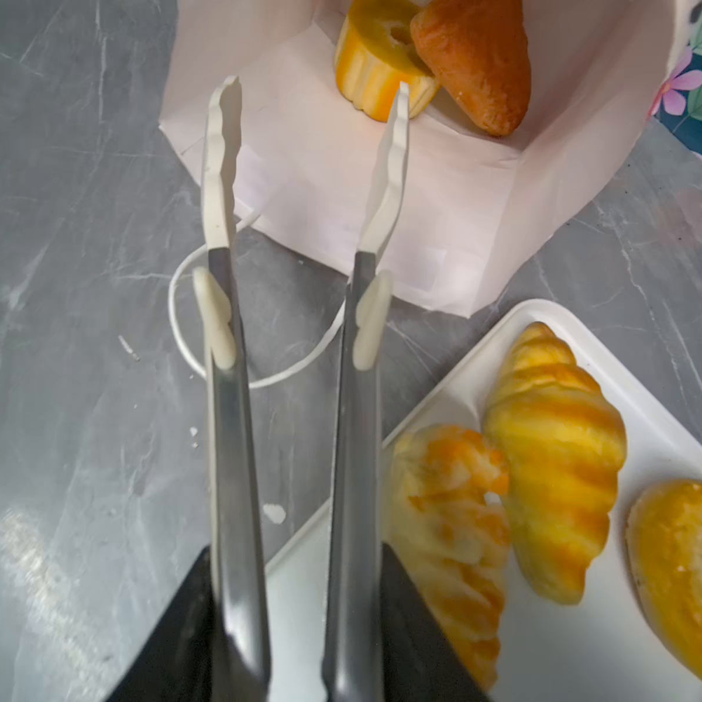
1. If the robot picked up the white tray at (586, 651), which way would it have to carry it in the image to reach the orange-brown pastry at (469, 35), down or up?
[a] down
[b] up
[b]
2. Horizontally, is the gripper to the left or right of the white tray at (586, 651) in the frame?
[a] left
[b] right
[a]
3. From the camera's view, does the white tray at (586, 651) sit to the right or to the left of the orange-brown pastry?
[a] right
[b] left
[a]
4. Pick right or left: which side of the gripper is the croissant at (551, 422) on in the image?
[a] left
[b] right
[b]
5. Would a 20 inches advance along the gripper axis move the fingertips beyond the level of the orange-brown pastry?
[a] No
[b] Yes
[b]
